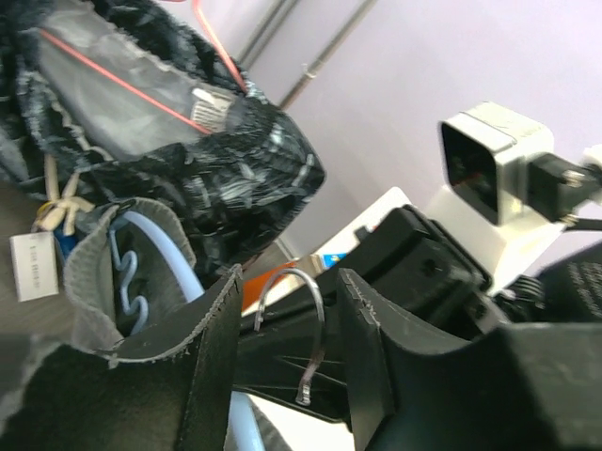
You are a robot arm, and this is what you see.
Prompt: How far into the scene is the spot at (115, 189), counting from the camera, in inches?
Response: 19.5 in.

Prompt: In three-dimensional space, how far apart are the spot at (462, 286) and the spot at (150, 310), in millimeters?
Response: 181 mm.

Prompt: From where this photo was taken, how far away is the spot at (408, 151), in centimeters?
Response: 72.6 cm.

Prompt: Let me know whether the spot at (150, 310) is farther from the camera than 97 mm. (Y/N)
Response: Y.

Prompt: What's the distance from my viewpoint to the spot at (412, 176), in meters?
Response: 0.738 m.

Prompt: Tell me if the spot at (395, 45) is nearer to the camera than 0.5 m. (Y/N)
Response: N.

